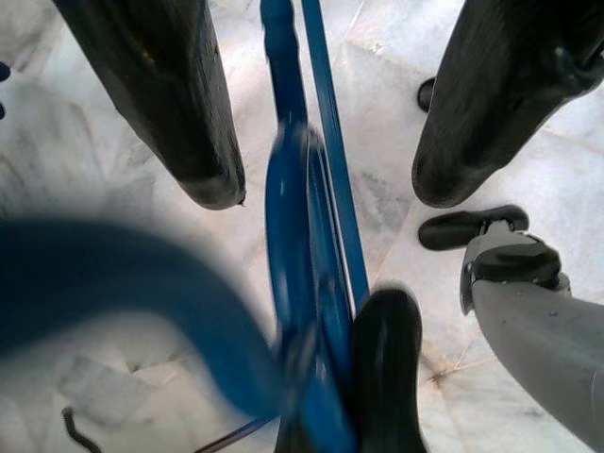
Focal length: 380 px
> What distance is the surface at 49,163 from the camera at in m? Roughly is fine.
0.86
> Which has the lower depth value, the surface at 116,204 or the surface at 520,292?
surface at 520,292
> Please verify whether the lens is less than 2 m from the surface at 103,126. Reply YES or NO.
YES
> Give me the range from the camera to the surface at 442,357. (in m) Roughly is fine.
0.77
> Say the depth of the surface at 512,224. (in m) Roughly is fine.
0.66
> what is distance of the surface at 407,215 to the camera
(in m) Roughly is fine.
0.72
